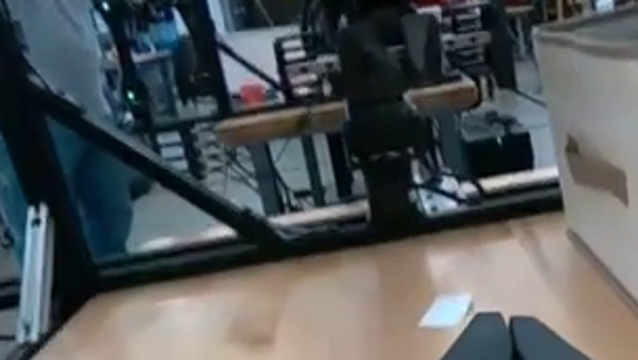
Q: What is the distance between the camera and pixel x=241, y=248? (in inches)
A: Roughly 32.0 in.
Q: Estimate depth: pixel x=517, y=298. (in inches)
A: Roughly 21.6 in.
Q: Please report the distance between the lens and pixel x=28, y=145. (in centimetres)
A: Roughly 83.8 cm.
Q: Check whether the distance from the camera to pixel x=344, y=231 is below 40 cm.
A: Nope.
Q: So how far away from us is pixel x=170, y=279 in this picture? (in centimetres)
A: Roughly 80.8 cm.
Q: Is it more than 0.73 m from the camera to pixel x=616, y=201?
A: Nope.
